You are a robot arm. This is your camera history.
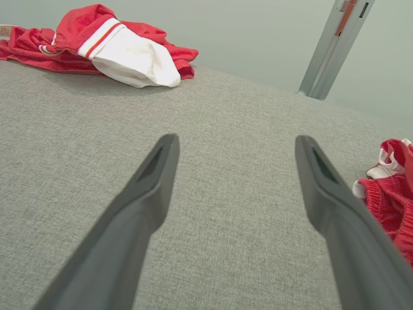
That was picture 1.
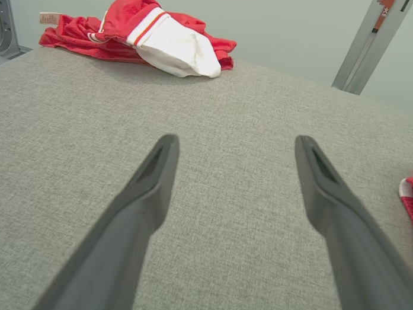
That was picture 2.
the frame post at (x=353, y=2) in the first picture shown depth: 61.1 centimetres
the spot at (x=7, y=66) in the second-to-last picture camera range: 36.7 centimetres
